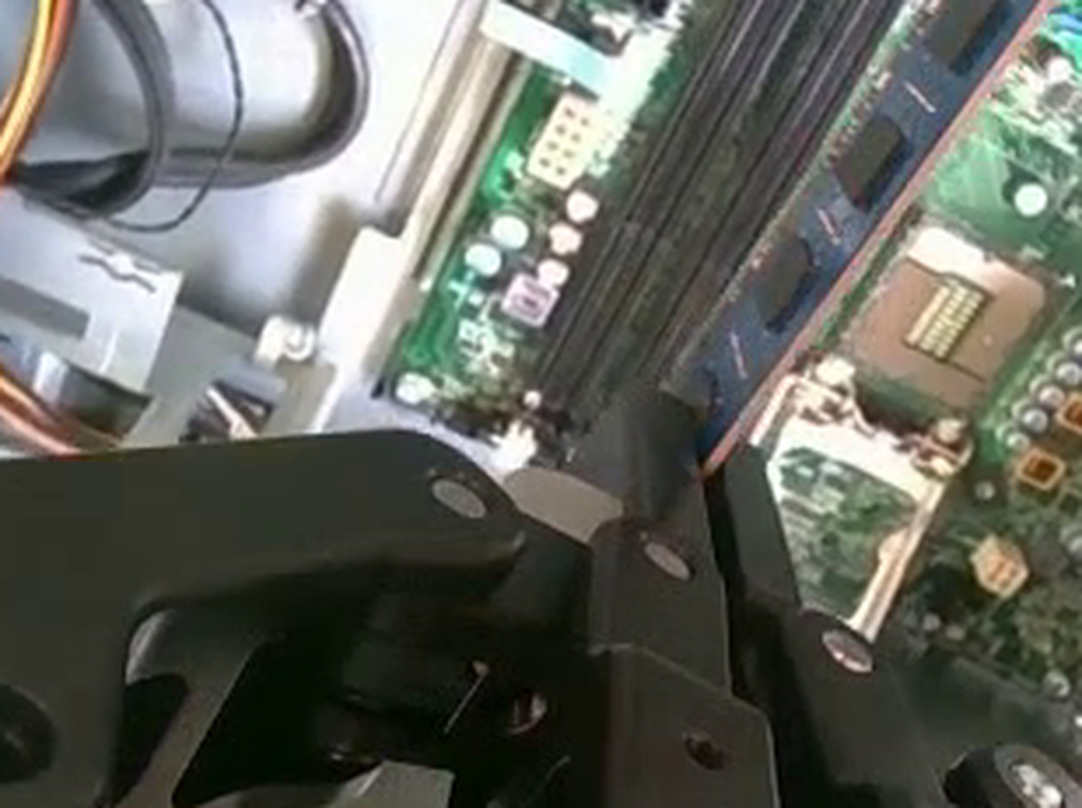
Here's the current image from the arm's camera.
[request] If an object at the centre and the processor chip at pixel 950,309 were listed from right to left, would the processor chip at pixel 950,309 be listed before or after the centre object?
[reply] before
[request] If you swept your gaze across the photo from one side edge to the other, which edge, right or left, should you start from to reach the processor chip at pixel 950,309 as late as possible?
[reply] left
